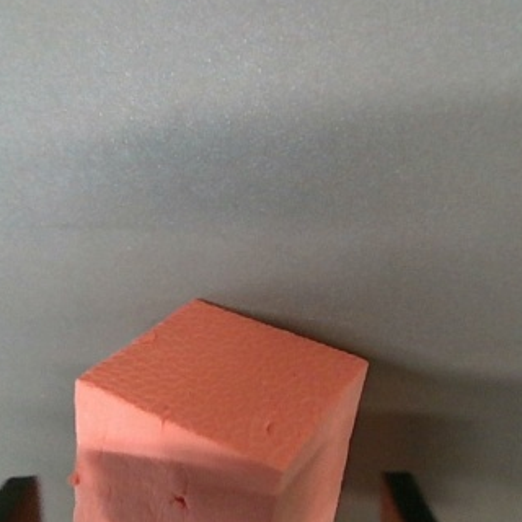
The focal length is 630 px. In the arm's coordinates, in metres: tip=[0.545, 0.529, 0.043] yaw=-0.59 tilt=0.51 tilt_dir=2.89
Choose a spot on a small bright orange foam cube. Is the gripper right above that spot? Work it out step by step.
Small bright orange foam cube: pixel (214, 424)
Going straight down, the gripper lands at: (212, 493)
Gap right in the picture ≈ 0.007 m
Gap up in the picture ≈ 0.027 m
Picture right, in the arm's axes = (cos(yaw), sin(yaw)) = (cos(-0.59), sin(-0.59)) = (0.831, -0.556)
Picture up, in the arm's axes = (-sin(yaw), cos(yaw)) = (0.556, 0.831)
Move = gap right × picture right + gap up × picture up = 0.007 × (0.831, -0.556) + 0.027 × (0.556, 0.831) = (0.021, 0.019) m
New position = tip + move = (0.545, 0.529) + (0.021, 0.019) = (0.566, 0.548) m
Distance to move = √(0.021² + 0.019²) = 0.028 m
Lined up (within 0.02 m)? 0.028 ≥ 0.02, so no
